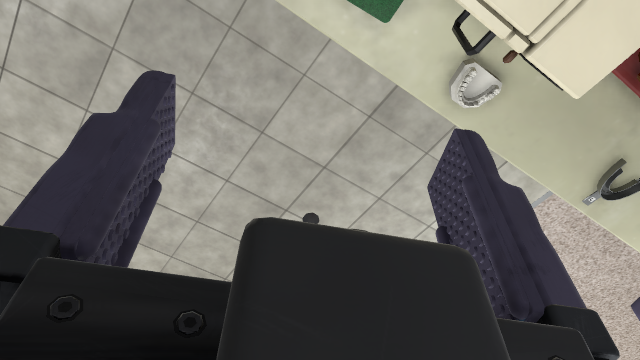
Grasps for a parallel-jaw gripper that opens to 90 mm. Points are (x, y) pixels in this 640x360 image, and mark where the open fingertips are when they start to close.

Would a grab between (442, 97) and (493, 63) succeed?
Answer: Yes

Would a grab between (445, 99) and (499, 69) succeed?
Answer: Yes

